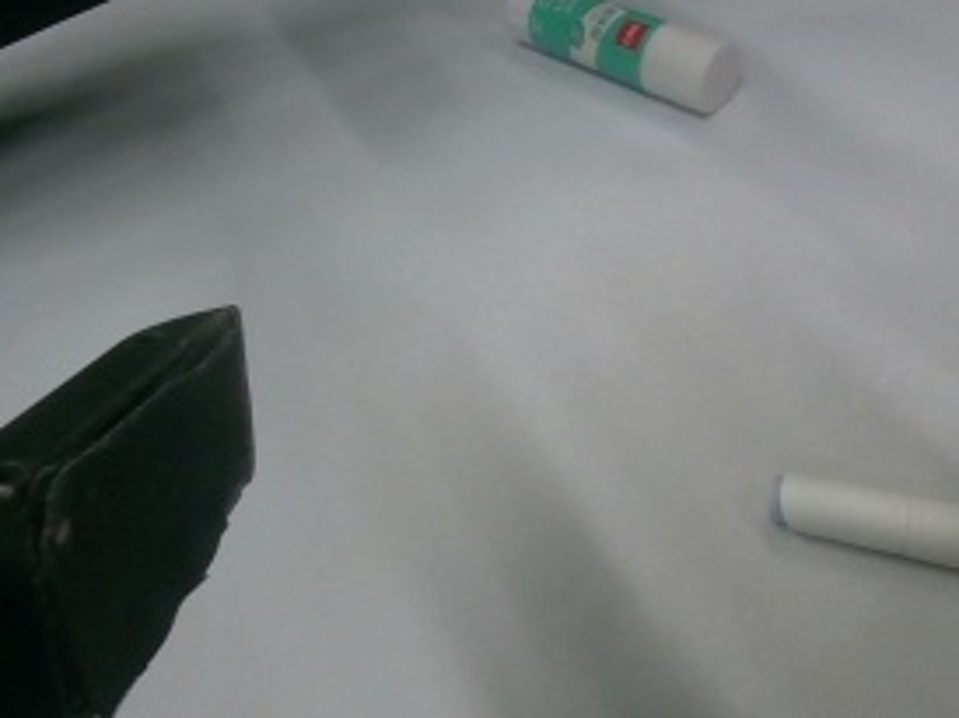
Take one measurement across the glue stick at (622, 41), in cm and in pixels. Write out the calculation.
Real span ≈ 2.5 cm
Endpoints: (609, 79), (634, 10)
Span in the image = √((634 − 609)² + (79 − 10)²) = 73 px
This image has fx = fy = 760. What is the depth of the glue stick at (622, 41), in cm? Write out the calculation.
Distance from the camera = focal length × real span ÷ span in the image = 760 × 2.5 ÷ 73 = 26.0 cm
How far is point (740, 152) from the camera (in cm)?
25.5
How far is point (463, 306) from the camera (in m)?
0.23
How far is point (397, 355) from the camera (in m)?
0.23
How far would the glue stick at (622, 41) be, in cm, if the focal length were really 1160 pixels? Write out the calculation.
Distance from the camera = focal length × real span ÷ span in the image = 1160 × 2.5 ÷ 73 = 39.7 cm
